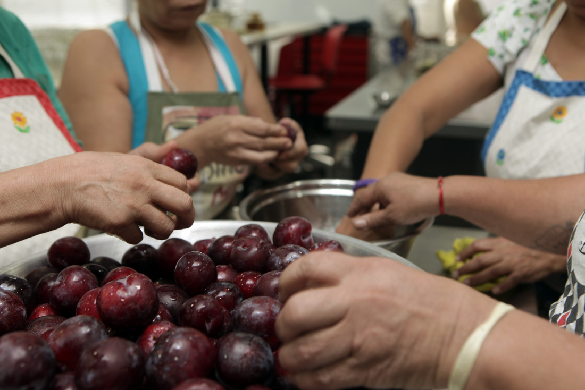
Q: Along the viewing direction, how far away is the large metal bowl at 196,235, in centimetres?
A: Depth: 71.5 centimetres.
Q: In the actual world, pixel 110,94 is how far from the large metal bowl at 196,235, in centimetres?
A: Close to 41.2 centimetres.
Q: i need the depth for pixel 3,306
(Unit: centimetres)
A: Approximately 55.3 centimetres.
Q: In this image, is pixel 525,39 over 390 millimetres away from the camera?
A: Yes
